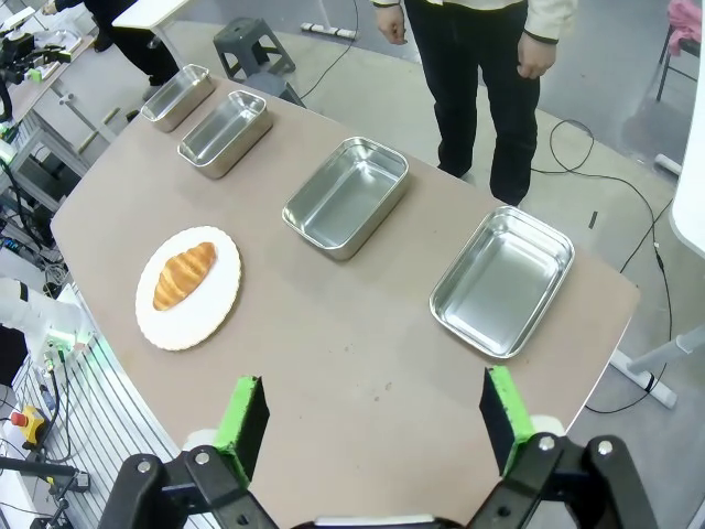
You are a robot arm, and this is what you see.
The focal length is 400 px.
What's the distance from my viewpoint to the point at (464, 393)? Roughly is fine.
About 47 cm.
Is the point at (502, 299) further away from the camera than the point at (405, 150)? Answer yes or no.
No.
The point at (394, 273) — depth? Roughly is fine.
About 56 cm.
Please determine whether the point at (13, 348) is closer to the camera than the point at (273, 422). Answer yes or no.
No.
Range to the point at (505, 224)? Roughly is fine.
About 52 cm.
